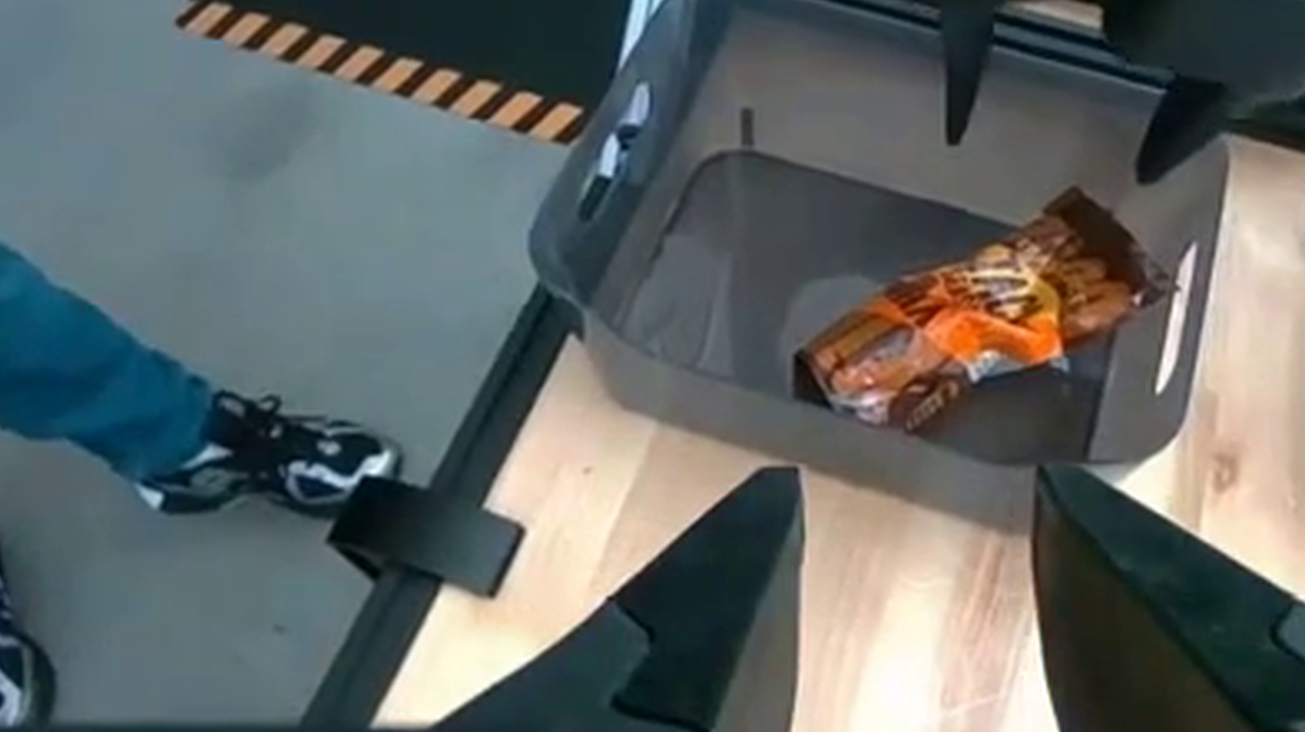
Please tell me the depth of the sachet as seen from the camera. In cm, please. Number only. 34.4
How far should the jaws open to grab the sachet (cm)? Number only. 4.1
The length of the sachet is what (cm)? Number only. 11.4
